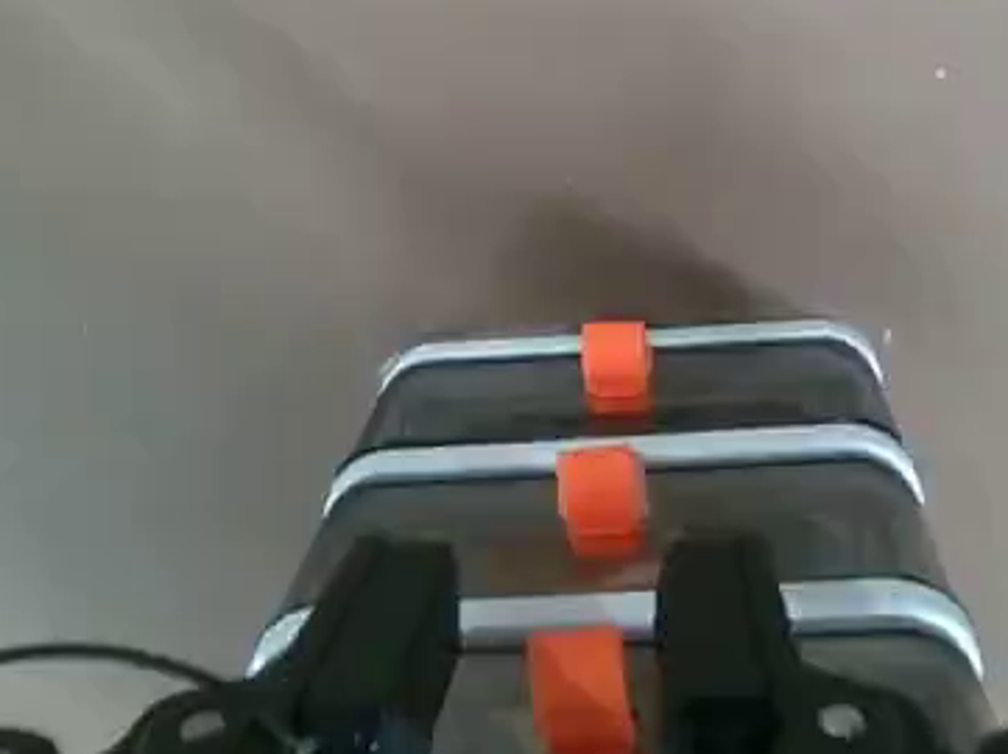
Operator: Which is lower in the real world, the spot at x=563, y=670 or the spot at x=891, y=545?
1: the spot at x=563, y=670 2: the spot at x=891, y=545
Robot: 2
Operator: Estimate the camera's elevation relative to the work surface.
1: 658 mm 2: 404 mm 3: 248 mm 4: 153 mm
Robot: 3
